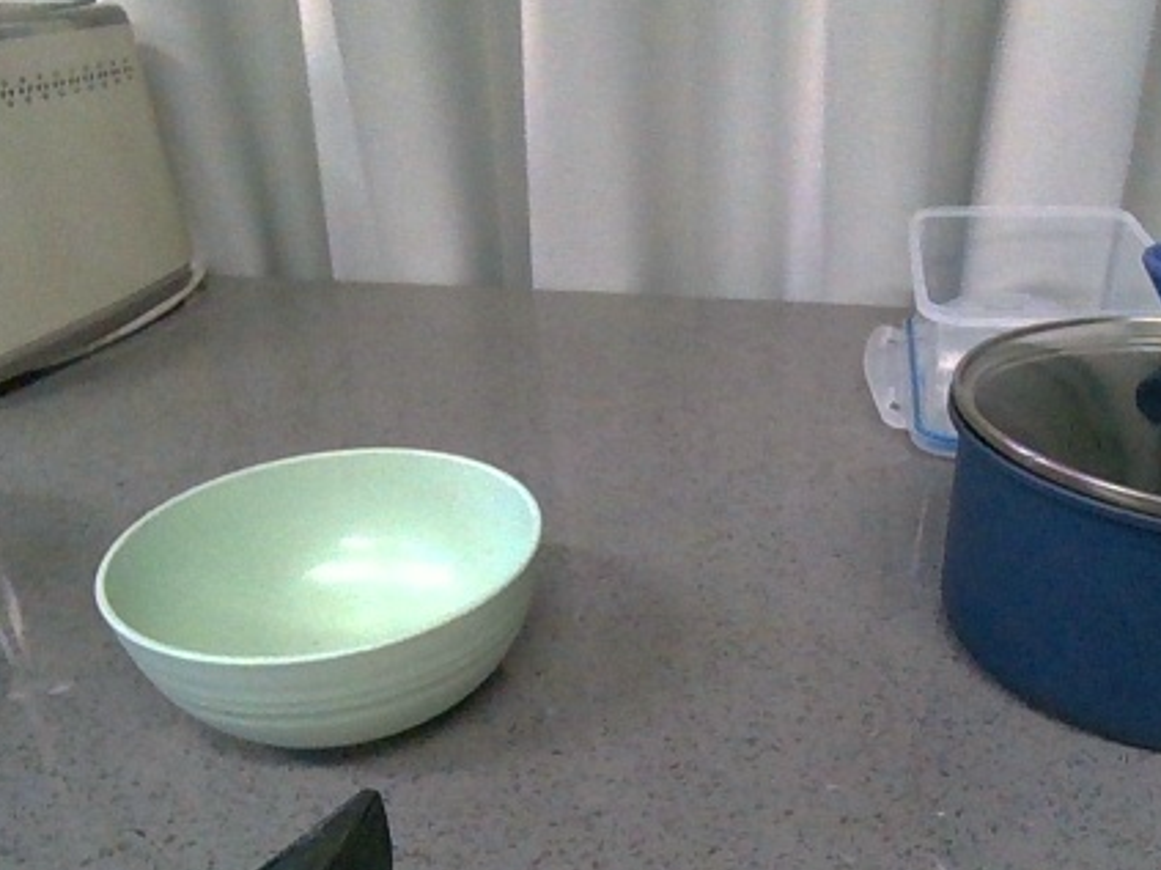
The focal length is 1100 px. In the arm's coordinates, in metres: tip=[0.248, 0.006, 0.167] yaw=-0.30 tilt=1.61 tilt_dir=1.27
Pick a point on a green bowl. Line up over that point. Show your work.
Green bowl: pixel (322, 596)
Where the gripper would land: below the image
Offset right in the image ≈ -0.164 m
Offset up in the image ≈ 0.275 m
Image right, in the arm's axes = (cos(yaw), sin(yaw)) = (cos(-0.30), sin(-0.30)) = (0.955, -0.296)
Image up, in the arm's axes = (-sin(yaw), cos(yaw)) = (0.296, 0.955)
Move = offset right × image right + offset up × image up = -0.164 × (0.955, -0.296) + 0.275 × (0.296, 0.955) = (-0.075, 0.311) m
Target = tip + move = (0.248, 0.006) + (-0.075, 0.311) = (0.173, 0.317) m
Distance to move = √((-0.075)² + 0.311²) = 0.320 m
Lined up before moving (within 0.02 m)? 0.320 ≥ 0.02, so no
